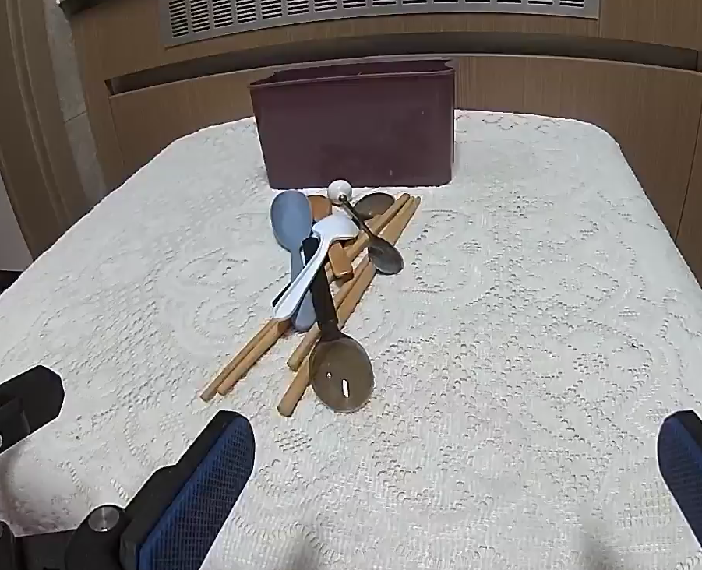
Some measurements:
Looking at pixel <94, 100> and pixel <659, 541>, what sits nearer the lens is pixel <659, 541>.
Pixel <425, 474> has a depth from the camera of 196 millimetres.
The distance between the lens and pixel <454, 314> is 279 millimetres.
